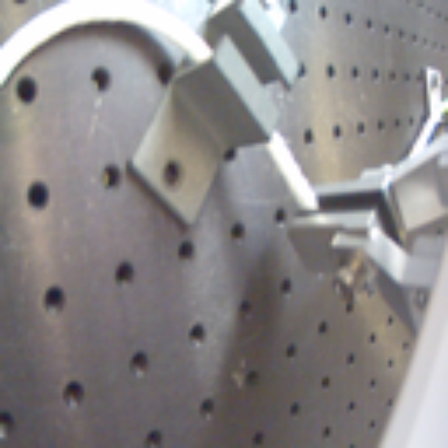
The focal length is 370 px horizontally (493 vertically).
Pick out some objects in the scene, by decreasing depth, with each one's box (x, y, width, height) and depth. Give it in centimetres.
- grey metal angle bracket: [130, 38, 146, 186], 12.5 cm
- grey metal angle bracket: [206, 0, 92, 88], 11.9 cm
- white curved tube: [0, 0, 214, 88], 10.1 cm

